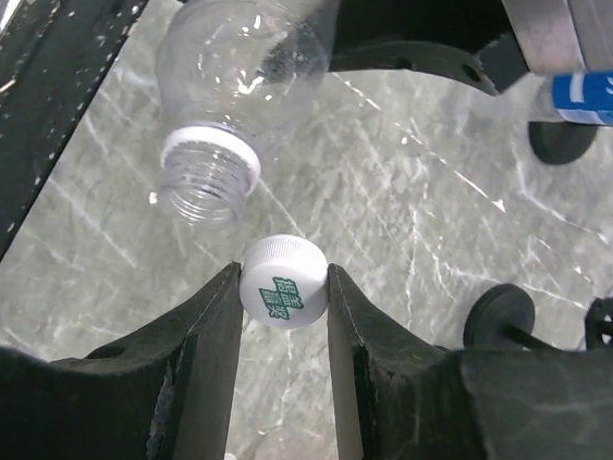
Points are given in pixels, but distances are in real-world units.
Next, the distance between the point at (426, 241) and the point at (205, 299). Answer in a sentence.
The real-world distance between the point at (426, 241) and the point at (205, 299) is approximately 15.5in.
Okay, the point at (426, 241) versus the point at (205, 299): which one's closer to the camera? Answer in a sentence.
Of the point at (426, 241) and the point at (205, 299), the lower depth value goes to the point at (205, 299).
The point at (204, 414) is how far from the camera? Answer in a sentence.
In camera coordinates, the point at (204, 414) has a depth of 3.6in.
